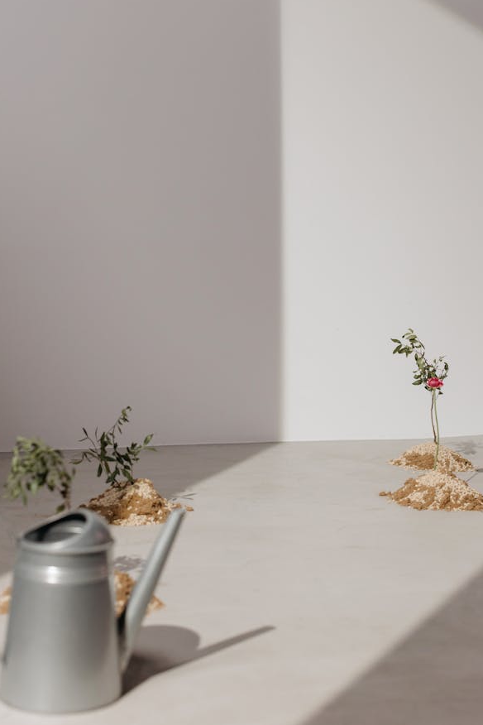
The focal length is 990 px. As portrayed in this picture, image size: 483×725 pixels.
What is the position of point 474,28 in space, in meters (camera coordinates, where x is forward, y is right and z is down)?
(5.23, 1.25, -1.79)

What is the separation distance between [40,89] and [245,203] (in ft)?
3.72

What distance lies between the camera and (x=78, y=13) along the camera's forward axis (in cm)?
474

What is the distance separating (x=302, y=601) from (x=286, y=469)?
1.80 metres

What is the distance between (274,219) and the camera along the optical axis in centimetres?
502

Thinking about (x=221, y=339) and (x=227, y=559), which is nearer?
(x=227, y=559)

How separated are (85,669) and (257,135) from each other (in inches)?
142

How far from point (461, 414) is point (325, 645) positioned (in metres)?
3.32

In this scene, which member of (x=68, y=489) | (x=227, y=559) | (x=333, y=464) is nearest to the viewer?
(x=68, y=489)

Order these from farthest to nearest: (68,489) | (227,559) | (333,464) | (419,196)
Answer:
(419,196), (333,464), (227,559), (68,489)

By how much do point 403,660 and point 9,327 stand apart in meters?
3.14

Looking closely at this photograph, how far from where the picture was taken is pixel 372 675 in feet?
6.59

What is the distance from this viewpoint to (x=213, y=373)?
16.3ft

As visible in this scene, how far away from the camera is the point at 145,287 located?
4878 millimetres

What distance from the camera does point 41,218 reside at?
4.76 m

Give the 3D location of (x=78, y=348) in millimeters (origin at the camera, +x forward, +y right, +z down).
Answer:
(4826, -795, -71)

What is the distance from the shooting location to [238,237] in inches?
196

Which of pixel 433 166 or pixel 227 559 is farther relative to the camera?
pixel 433 166

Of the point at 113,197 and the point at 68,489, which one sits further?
the point at 113,197

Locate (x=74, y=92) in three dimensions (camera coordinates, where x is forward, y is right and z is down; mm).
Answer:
(4748, -805, -1304)

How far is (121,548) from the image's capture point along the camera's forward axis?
9.61ft

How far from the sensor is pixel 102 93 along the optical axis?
478 cm

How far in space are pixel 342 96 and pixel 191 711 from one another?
3.87m
